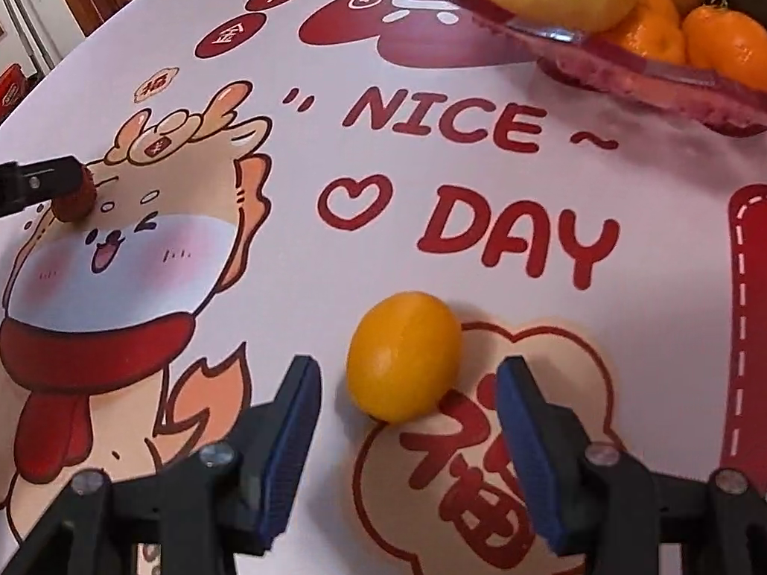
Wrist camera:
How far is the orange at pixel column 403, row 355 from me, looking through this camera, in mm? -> approximately 114 millimeters
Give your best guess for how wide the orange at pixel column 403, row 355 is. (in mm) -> approximately 30 millimeters
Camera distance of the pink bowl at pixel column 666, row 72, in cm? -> approximately 9.9 centimeters
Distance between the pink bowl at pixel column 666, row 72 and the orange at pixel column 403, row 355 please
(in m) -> approximately 0.102 meters
